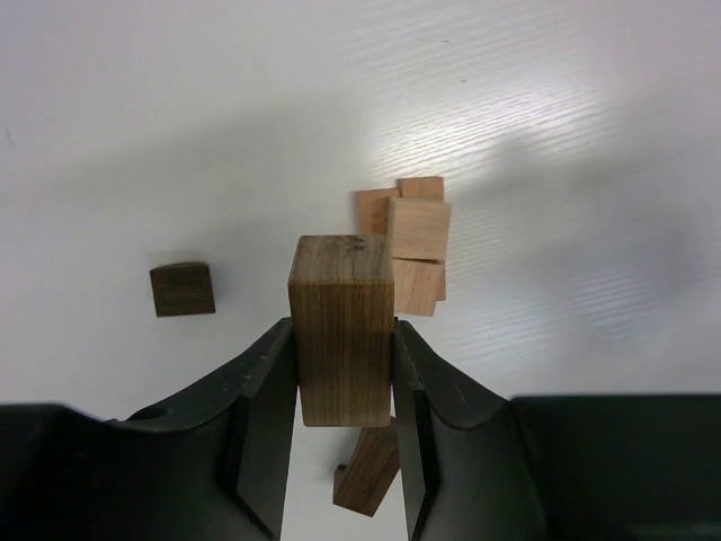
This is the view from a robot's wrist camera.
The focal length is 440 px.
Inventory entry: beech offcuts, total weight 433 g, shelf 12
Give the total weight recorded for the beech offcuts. 433 g
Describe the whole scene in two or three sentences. Seen from above, a black gripper holds a brown wooden block over a smooth, whitish surface with soft shadows and a glossy reflection. Behind the held block is a cluster of light wooden pieces, some of them overlapping. A dark block sits alone to the left, and another dark wooden piece lies near the bottom, partly hidden by the gripper.
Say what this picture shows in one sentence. A black two-fingered gripper holds a brown wooden block above a pale surface where other light and dark wooden pieces lie.
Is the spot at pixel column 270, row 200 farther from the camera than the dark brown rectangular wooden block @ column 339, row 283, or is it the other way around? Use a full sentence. Between the spot at pixel column 270, row 200 and the dark brown rectangular wooden block @ column 339, row 283, the one lying at greater depth is the spot at pixel column 270, row 200.
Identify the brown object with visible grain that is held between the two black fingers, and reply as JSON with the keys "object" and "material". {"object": "rectangular block", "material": "wood"}
